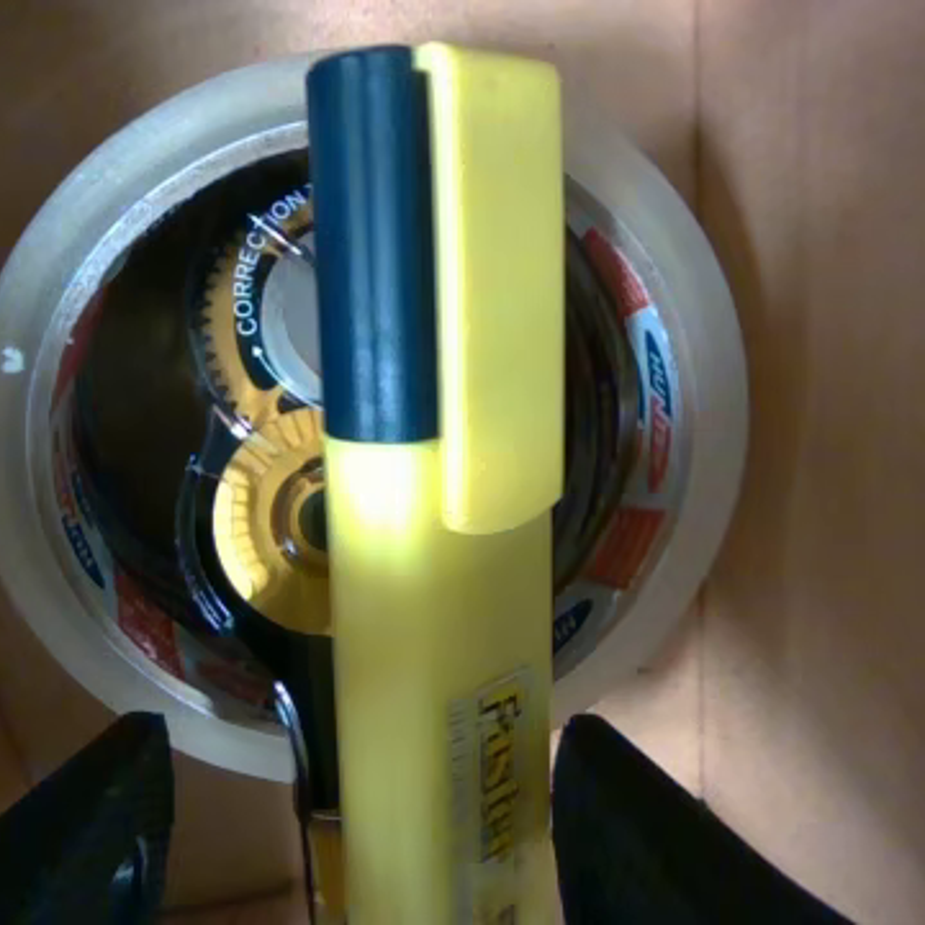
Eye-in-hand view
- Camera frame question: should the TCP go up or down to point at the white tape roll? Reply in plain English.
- Shift up.
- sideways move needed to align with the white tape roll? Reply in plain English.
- 1.2 cm to the left, more or less.
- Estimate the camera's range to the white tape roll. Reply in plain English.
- Somewhere near 8.9 cm.
